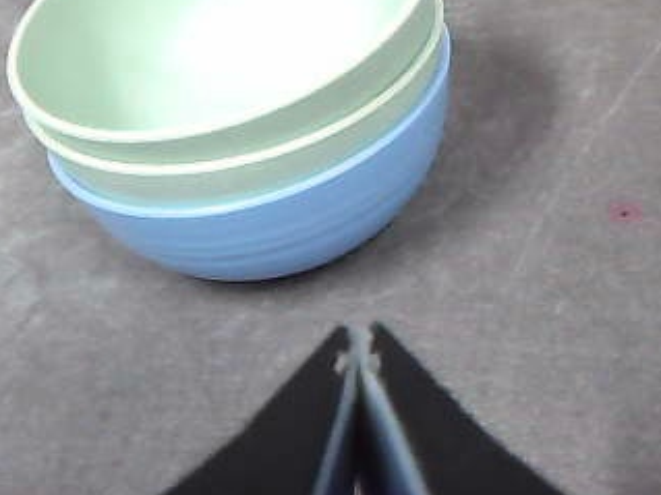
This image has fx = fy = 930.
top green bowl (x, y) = (226, 11)
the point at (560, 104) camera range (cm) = 34
